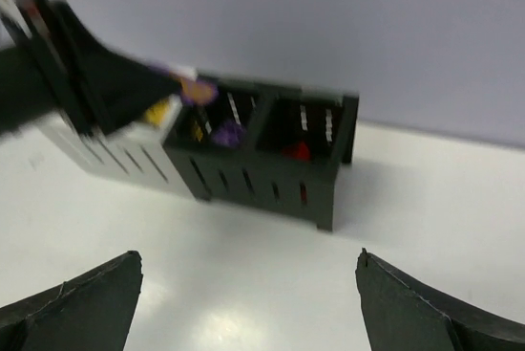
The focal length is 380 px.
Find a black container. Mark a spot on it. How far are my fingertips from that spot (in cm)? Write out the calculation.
Where the fingertips would meet: at (247, 260), depth ≈ 14.9 cm
Black container: at (263, 184), depth ≈ 39.9 cm
Ahead = object depth − fingertip depth = 39.9 − 14.9 = 25.0 cm
Right of the fingertips ≈ 0.9 cm
Down from the fingertips ≈ -5.0 cm
Total distance = √(ahead² + right² + down²) = √(25.0² + 0.9² + (-5.0)²) = 25.5 cm
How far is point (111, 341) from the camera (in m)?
0.121
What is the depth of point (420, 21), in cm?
37.5
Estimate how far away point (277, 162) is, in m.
0.370
